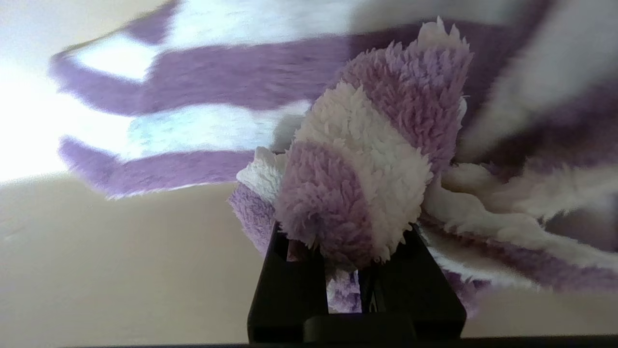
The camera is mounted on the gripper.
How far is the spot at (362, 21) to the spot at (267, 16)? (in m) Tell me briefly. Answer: About 0.039 meters apart.
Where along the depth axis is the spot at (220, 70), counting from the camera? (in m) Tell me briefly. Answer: Roughly 0.143 meters.
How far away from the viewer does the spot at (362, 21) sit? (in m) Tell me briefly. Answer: I'd say 0.123 meters.
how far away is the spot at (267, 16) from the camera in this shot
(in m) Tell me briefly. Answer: Somewhere near 0.127 meters.
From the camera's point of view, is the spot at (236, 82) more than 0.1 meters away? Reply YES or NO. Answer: YES
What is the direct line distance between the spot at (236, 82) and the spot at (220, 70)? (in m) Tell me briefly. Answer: ~0.009 meters
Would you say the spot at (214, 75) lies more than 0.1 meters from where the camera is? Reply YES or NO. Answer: YES
